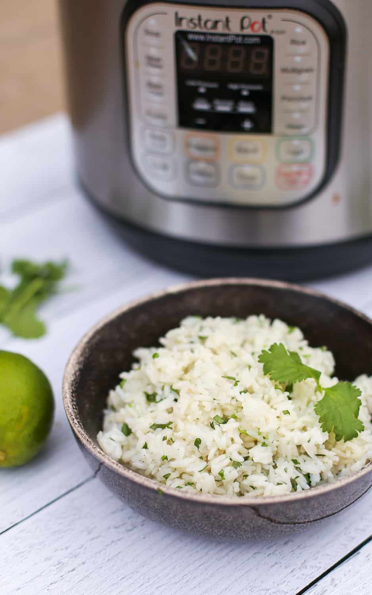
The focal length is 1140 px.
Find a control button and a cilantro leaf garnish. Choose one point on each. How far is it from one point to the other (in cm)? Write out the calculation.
Control button: pixel (294, 176), depth ≈ 66.0 cm
Cilantro leaf garnish: pixel (333, 397), depth ≈ 54.2 cm
Offset across the image ≈ 11.8 cm
Depth offset = 66.0 - 54.2 = 11.8 cm
Total distance = sqrt(offset across the image^2 + depth offset^2) = sqrt(11.8^2 + 11.8^2) = 16.7 cm
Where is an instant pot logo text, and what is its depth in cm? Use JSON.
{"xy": [219, 23], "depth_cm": 61.5}
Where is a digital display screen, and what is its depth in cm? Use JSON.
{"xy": [224, 82], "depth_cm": 63.5}
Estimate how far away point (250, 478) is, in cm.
52.3
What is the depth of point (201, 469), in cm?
52.5
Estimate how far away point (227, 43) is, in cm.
62.1
